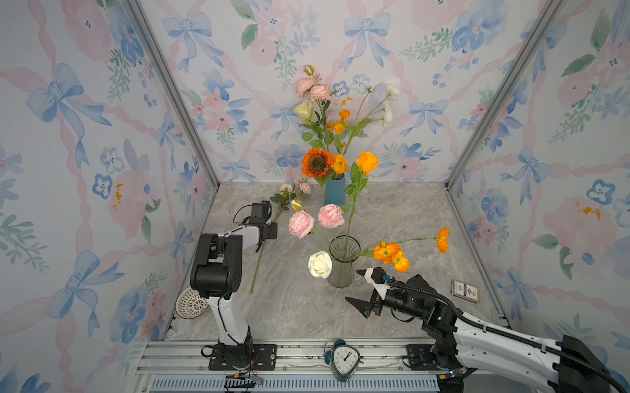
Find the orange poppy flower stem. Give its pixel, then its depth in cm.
(341, 164), 73.6 cm
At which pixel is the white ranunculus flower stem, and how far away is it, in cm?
(383, 113), 85.4 cm
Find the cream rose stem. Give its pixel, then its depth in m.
(304, 110), 0.845 m
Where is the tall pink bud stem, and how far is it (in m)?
(309, 69), 0.817 m
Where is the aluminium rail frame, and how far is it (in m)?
(302, 368), 0.744 m
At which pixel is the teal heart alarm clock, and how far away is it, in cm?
(345, 359), 71.7 cm
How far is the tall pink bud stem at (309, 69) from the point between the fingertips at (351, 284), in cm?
71.2
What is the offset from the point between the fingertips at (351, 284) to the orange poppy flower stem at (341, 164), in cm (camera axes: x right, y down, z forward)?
-3.2, -36.3, -0.3
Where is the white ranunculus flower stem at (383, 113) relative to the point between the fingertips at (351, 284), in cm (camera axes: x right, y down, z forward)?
12.7, -56.2, 11.5
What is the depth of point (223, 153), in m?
1.126
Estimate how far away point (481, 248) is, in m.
1.055
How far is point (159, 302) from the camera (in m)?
0.842
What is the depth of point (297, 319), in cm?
83.4
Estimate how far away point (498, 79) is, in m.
0.872
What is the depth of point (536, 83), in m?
0.780
